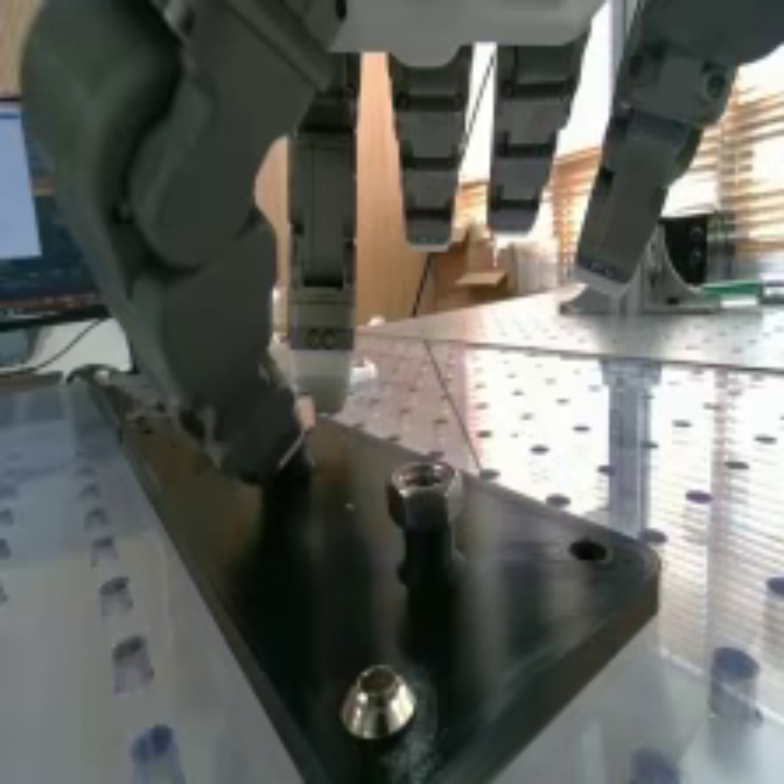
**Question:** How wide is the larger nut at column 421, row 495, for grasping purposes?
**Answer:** ~0.5 inches.

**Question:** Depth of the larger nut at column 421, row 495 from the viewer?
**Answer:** ~3.3 inches.

